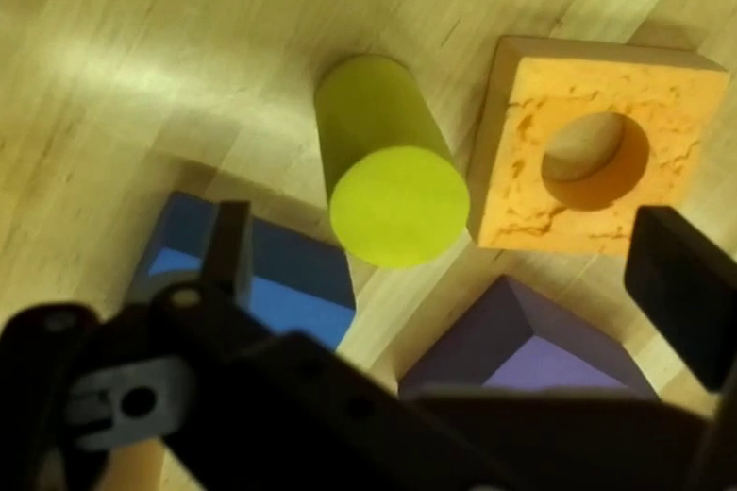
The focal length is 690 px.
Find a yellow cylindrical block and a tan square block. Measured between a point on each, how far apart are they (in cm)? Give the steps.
Yellow cylindrical block: pixel (395, 185), depth ≈ 18.1 cm
Tan square block: pixel (563, 81), depth ≈ 22.7 cm
Gap in the image plane ≈ 6.8 cm
Depth gap = 22.7 − 18.1 = 4.6 cm
Distance = √(gap in the image plane² + depth gap²) = √(6.8² + 4.6²) = 8.2 cm
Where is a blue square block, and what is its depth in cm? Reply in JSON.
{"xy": [303, 298], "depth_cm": 24.2}
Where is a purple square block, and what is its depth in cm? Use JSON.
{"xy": [517, 346], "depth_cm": 26.0}
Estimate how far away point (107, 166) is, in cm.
25.5
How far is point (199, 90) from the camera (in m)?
0.244
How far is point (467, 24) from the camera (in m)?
0.238
